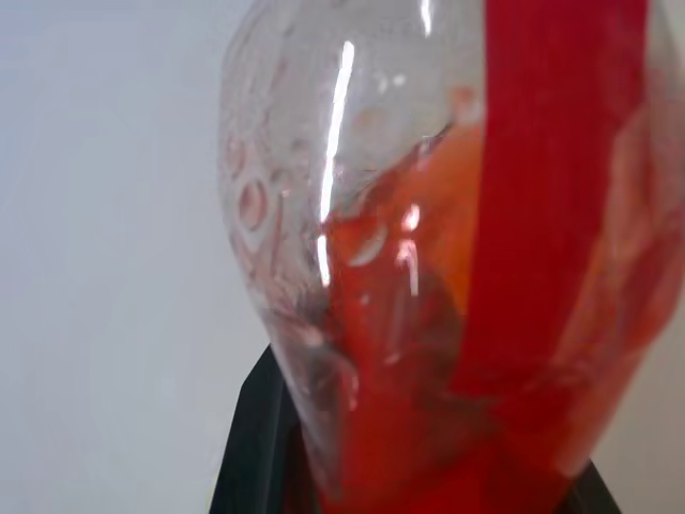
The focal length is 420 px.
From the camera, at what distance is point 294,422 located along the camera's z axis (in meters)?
0.064

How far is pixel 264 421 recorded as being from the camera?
0.064 metres

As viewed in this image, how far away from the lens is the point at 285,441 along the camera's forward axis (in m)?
0.061

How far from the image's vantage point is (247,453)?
0.060 m

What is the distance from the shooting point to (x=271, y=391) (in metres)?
0.069

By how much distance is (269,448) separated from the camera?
60mm

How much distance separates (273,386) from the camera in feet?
0.227
